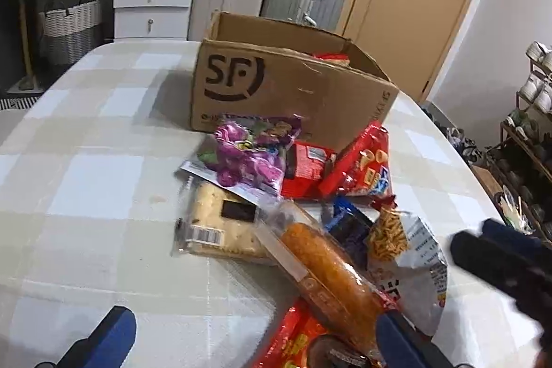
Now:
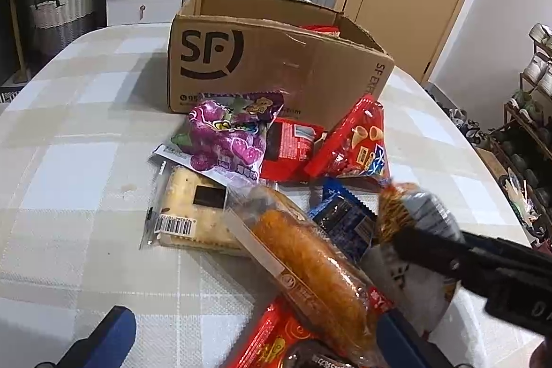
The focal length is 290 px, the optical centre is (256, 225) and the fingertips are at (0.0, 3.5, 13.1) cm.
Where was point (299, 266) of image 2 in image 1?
[320, 271]
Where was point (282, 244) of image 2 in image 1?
[306, 252]
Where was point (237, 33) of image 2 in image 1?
[258, 60]
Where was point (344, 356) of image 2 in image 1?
[358, 350]
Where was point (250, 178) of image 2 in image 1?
[272, 194]
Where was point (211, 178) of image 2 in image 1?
[236, 194]
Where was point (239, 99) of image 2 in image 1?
[259, 122]
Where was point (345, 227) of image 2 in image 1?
[355, 240]
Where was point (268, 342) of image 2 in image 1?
[291, 338]
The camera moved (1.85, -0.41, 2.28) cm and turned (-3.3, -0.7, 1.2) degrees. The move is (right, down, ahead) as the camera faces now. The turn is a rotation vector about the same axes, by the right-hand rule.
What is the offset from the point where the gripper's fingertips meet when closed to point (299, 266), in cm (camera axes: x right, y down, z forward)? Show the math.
Same point in image 1: (320, 271)
Lens distortion: small
Without the rotation = (320, 271) rotated by (3.3, 0.7, -1.2) degrees = (324, 253)
Parallax in x = 324 − 299 = 25 px
Pixels from centre = 324 − 256 = 68 px
Depth = (focal length × move right − pixels from centre × move ahead) / parallax = (290 × 1.85 − 68 × 2.28) / 25 = (536.5 − 155.04) / 25 = 381.46 / 25 = 15.3 cm
Right of the camera = (x − centre x) × depth / focal length = (299 − 256) × 15.3 / 290 = 2.3 cm
Down from the camera = (y − centre y) × depth / focal length = (266 − 225) × 15.3 / 290 = 2.2 cm
Offset = (right, down, depth) − fingertips = (2.3, 2.2, 15.3) − (0.0, 3.5, 13.1) = (2.3, -1.3, 2.2) cm
Is that point where the fingertips would close? no
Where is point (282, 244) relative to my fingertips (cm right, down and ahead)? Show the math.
Same point in image 1: (306, 252)
Lens distortion: small
Without the rotation = (306, 252) rotated by (3.3, 0.7, -1.2) degrees = (310, 234)
Parallax in x = 310 − 282 = 28 px
Pixels from centre = 310 − 256 = 54 px
Depth = (focal length × move right − pixels from centre × move ahead) / parallax = (290 × 1.85 − 54 × 2.28) / 28 = (536.5 − 123.12) / 28 = 413.38 / 28 = 14.8 cm
Right of the camera = (x − centre x) × depth / focal length = (282 − 256) × 14.8 / 290 = 1.3 cm
Down from the camera = (y − centre y) × depth / focal length = (244 − 225) × 14.8 / 290 = 1.0 cm
Offset = (right, down, depth) − fingertips = (1.3, 1.0, 14.8) − (0.0, 3.5, 13.1) = (1.3, -2.5, 1.7) cm
Is that point where the fingertips would close? no
